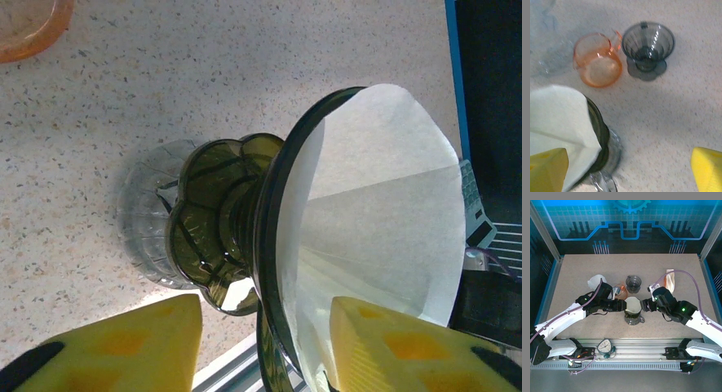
In camera coordinates, the white paper filter located at (383,205) has a depth of 142 mm.
In the real scene, point (224,347) and the white paper filter located at (383,205) are separated by 206 mm, point to point.
The distance from the camera to point (224,347) is 277 mm.
Depth-wise, of point (97,83) and point (369,54), the nearer is point (97,83).
The depth of point (25,175) minus the depth of point (249,189) comes out to 37 mm.
Comparing point (0,109) and point (343,17), the more distant object is point (343,17).
